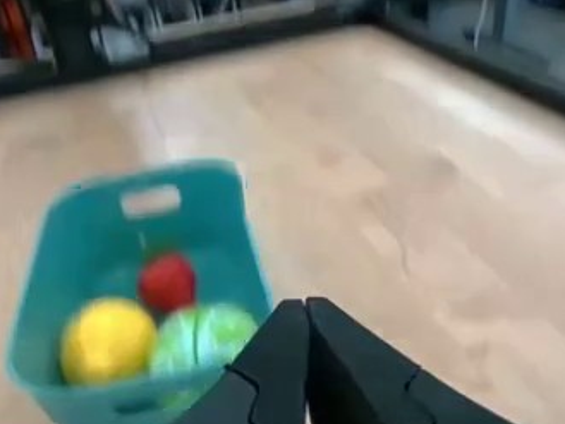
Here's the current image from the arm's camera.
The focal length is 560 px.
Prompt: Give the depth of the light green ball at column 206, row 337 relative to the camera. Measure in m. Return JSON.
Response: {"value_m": 0.220}

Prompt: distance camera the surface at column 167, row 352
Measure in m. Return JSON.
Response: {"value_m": 0.218}

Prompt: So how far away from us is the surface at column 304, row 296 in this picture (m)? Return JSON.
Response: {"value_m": 0.301}

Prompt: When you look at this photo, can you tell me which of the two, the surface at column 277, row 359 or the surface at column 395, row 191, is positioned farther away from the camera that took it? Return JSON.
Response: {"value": "surface at column 395, row 191"}

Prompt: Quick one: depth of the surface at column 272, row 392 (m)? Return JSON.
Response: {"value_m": 0.066}

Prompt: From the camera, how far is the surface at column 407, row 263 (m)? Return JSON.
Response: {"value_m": 0.316}

